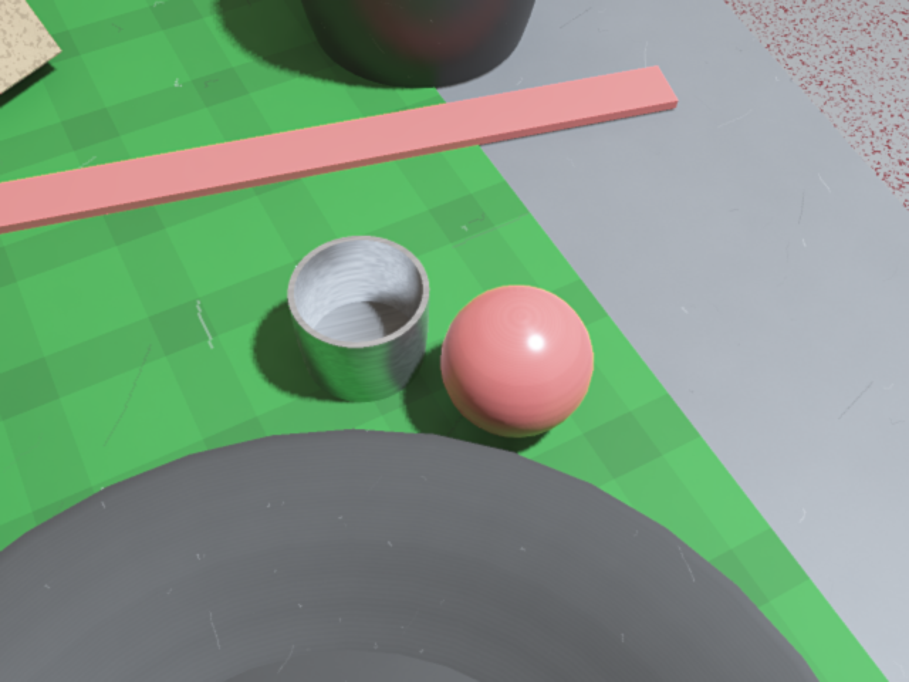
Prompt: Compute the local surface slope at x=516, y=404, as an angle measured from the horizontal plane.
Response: 66°

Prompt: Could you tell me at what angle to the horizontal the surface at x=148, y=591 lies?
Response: 24°

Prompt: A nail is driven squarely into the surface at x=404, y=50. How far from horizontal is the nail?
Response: 9°

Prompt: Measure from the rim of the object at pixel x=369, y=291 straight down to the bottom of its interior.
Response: 3 cm

